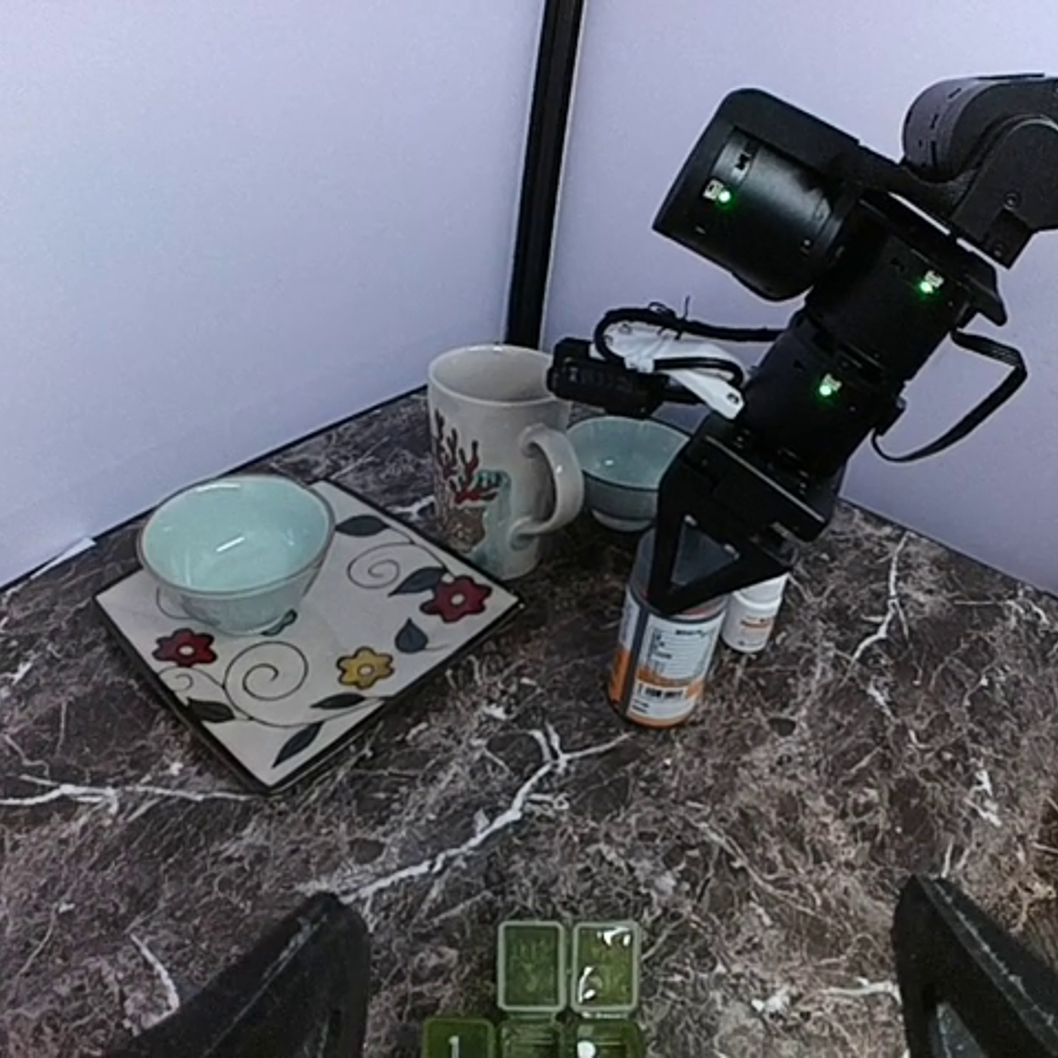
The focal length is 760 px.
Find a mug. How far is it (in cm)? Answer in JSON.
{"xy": [505, 461], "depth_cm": 44.6}
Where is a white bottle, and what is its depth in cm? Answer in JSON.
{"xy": [750, 618], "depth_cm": 47.0}
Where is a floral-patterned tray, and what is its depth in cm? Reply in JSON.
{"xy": [274, 699], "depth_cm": 38.2}
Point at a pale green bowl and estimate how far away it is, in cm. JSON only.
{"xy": [234, 545], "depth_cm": 43.2}
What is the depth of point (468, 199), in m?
0.714
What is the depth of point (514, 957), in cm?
27.2
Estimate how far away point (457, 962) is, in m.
0.291
